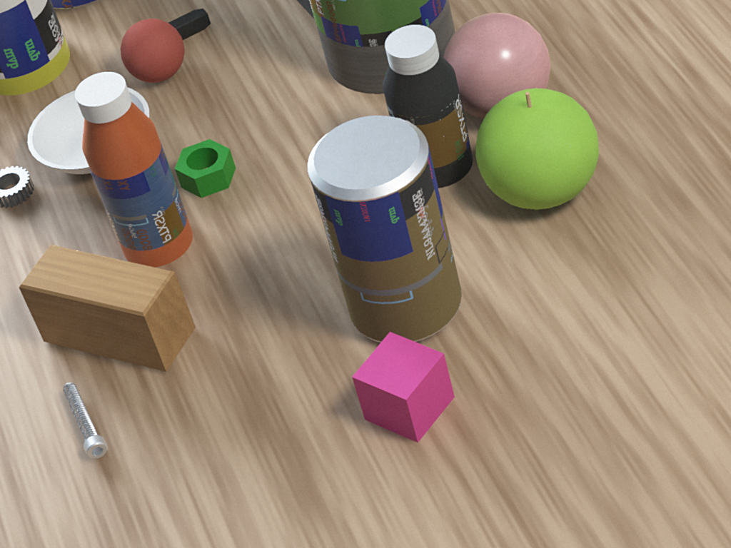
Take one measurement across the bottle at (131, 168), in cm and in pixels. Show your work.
True span ≈ 4.4 cm
Opposite edges: (95, 183), (165, 156)
Apparent span = √((165 - 95)² + (183 - 156)²) = 75 px
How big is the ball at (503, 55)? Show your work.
True span ≈ 5.8 cm
Opposite edges: (457, 79), (541, 37)
Apparent span = √((541 - 457)² + (79 - 37)²) = 94 px
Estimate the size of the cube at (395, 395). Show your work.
True span ≈ 5.4 cm
Opposite edges: (374, 423), (433, 349)
Apparent span = √((433 - 374)² + (423 - 349)²) = 95 px
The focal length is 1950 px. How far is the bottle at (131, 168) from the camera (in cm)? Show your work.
Depth = focal length · true span / apparent span = 1950 · 4.4 / 75 = 114.4 cm
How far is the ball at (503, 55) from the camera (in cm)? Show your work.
Depth = focal length · true span / apparent span = 1950 · 5.8 / 94 = 120.3 cm
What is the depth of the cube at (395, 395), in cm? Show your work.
Depth = focal length · true span / apparent span = 1950 · 5.4 / 95 = 110.8 cm
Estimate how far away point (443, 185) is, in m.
1.192
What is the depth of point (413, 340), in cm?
110.1
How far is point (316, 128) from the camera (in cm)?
125.4
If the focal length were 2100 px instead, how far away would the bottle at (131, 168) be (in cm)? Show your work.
Depth = focal length · true span / apparent span = 2100 · 4.4 / 75 = 123.2 cm
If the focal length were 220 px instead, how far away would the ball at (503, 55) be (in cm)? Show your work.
Depth = focal length · true span / apparent span = 220 · 5.8 / 94 = 13.6 cm
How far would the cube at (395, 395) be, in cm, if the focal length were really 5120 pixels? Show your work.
Depth = focal length · true span / apparent span = 5120 · 5.4 / 95 = 291.0 cm
